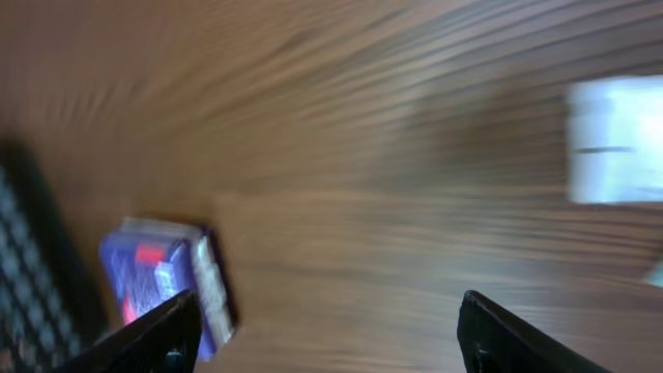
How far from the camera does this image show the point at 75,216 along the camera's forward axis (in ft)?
1.510

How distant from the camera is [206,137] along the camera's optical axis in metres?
0.312

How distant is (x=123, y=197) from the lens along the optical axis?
15.67 inches

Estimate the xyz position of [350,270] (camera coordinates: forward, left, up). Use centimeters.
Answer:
(29.0, -1.9, -7.4)

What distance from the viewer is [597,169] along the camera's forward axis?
0.191 m

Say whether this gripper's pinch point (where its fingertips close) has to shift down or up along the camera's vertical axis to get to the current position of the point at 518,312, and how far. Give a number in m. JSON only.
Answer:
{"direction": "down", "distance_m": 0.056}

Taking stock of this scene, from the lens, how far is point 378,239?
26.8cm

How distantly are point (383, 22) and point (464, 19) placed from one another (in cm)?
4.9

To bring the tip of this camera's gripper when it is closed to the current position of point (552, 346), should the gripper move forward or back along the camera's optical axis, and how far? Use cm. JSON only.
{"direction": "back", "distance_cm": 3.2}

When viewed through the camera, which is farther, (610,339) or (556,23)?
(610,339)

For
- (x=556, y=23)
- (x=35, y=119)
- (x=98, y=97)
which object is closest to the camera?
(x=556, y=23)

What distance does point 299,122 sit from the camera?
0.265 meters

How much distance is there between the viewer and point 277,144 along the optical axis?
28.1 cm

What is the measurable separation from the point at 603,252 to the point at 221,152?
29.7 centimetres

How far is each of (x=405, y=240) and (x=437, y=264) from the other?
29 millimetres

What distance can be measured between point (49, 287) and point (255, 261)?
332 mm

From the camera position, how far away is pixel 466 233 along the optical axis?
0.236 meters

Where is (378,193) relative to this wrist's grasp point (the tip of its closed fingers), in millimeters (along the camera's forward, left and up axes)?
(161, -38, 29)

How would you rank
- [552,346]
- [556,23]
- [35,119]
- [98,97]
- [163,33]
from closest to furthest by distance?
1. [552,346]
2. [556,23]
3. [163,33]
4. [98,97]
5. [35,119]

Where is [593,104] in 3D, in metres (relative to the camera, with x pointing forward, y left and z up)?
(0.183, -0.146, 0.045)

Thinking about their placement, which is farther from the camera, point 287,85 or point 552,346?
point 287,85

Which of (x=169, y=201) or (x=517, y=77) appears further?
(x=169, y=201)

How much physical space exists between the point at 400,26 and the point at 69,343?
1.903ft

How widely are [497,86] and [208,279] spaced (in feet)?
0.978

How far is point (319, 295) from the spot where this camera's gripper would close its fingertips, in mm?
230

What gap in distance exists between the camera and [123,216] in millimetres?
410

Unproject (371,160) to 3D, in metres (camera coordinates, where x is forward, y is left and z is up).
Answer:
(0.250, -0.032, 0.018)
